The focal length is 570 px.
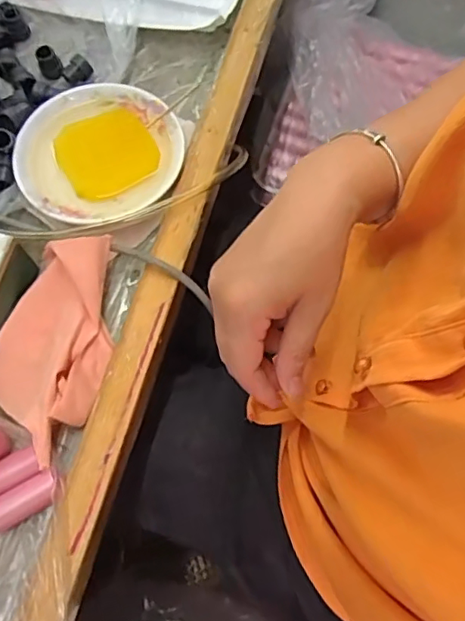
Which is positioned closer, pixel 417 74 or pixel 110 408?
pixel 110 408

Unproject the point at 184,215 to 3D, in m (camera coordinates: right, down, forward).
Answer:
(-0.037, -0.074, 0.441)

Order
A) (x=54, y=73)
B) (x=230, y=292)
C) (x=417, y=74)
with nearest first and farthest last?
(x=230, y=292), (x=54, y=73), (x=417, y=74)

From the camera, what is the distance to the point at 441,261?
12.17 inches

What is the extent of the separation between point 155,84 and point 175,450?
330 mm

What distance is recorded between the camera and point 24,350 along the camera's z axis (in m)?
0.416

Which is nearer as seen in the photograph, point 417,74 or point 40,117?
point 40,117

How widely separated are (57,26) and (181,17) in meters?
0.119

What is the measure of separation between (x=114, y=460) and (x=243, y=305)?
0.482ft

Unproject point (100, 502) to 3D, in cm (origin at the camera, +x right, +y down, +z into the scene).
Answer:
(-8.4, 12.2, 36.3)

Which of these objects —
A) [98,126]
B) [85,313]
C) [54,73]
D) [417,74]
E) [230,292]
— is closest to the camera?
[230,292]

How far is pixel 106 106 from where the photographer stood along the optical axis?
0.487 meters

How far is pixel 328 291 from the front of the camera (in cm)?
30.9

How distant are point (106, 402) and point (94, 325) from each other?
0.206 ft

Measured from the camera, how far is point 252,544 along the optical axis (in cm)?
43.8

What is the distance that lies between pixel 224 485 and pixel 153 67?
15.03 inches

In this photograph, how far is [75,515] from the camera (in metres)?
0.357

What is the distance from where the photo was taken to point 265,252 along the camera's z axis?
30.8cm

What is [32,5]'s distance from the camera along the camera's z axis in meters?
0.554

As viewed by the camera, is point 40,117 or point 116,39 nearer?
point 40,117

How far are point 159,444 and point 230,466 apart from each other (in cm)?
6.1

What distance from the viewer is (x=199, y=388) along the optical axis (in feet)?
1.614

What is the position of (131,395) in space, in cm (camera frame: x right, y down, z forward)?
(-6.9, 5.8, 38.8)
